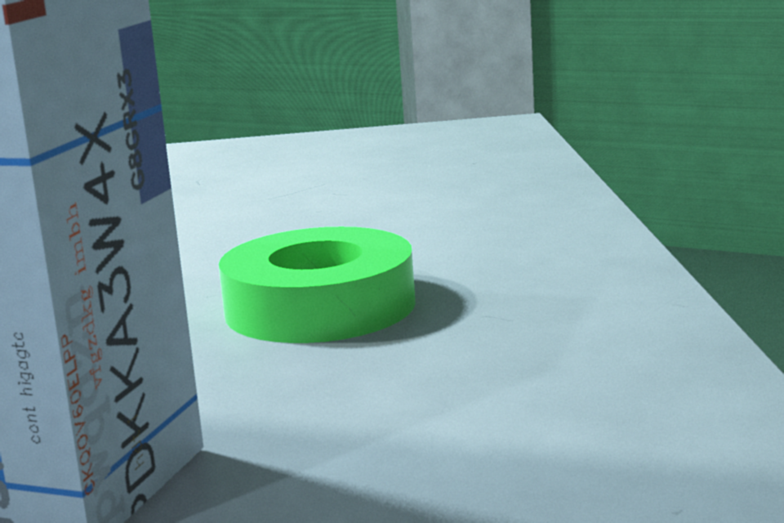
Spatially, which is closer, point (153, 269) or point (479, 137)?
point (153, 269)

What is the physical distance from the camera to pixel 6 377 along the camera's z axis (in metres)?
0.29

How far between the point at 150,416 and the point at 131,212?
5.1 cm

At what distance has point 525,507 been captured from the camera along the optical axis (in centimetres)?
30.7

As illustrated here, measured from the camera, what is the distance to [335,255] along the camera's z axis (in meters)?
0.46

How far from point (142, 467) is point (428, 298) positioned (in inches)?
6.07

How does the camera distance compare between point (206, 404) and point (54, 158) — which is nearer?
point (54, 158)

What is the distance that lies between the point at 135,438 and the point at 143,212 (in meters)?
0.05

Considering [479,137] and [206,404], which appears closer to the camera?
[206,404]

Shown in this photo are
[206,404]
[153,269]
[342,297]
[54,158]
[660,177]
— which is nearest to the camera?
[54,158]

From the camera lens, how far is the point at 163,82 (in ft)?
11.63

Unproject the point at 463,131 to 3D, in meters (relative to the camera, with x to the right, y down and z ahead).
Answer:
(0.038, -0.069, 0.695)

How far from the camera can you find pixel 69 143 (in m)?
0.28

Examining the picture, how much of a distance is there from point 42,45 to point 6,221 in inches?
1.49

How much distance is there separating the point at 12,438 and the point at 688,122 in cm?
269.9

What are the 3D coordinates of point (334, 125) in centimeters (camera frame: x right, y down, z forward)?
(-14.6, -34.4, 332.0)

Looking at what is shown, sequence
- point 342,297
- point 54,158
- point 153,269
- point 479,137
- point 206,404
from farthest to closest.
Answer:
point 479,137, point 342,297, point 206,404, point 153,269, point 54,158

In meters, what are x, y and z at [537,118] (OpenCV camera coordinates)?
(0.079, -0.077, 0.712)

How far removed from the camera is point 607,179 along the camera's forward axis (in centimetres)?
300.3

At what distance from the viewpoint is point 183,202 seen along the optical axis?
1.950ft

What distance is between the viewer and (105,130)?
29.7 centimetres

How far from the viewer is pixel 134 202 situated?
1.015ft

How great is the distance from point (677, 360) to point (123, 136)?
17.6 cm
